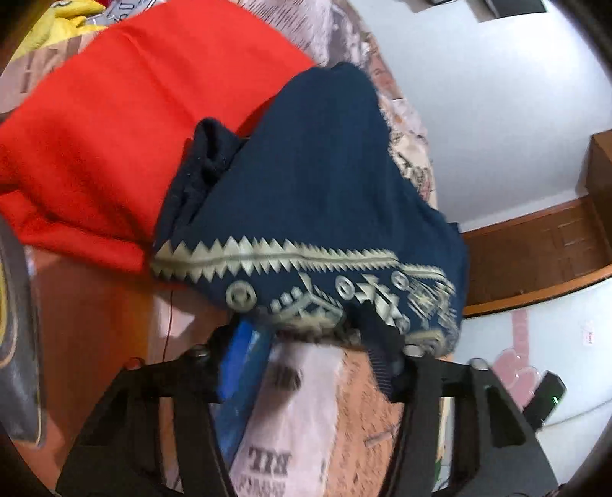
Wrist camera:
Prompt: Distance, the surface at column 481, row 269 to the folded red garment seen at column 126, row 114 (cm)?
Response: Close to 223.2 centimeters.

